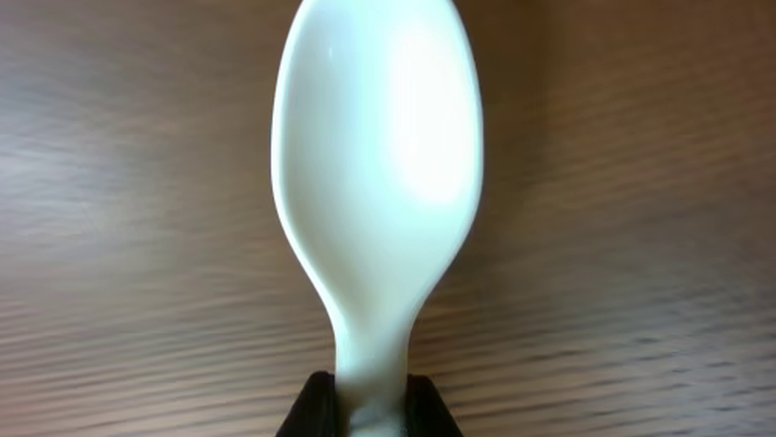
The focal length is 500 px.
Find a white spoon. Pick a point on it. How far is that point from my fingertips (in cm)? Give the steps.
Where the fingertips would meet: pixel (369, 398), depth ≈ 9.5 cm
White spoon: pixel (377, 123), depth ≈ 8.8 cm
Ahead = object depth - fingertip depth = 8.8 - 9.5 = -0.7 cm
Right of the fingertips ≈ 0.1 cm
Down from the fingertips ≈ -5.1 cm
Total distance = √(ahead² + right² + down²) = √((-0.7)² + 0.1² + (-5.1)²) = 5.1 cm
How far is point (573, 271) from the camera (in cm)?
10.3
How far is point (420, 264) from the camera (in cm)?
8.7
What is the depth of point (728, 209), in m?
0.097
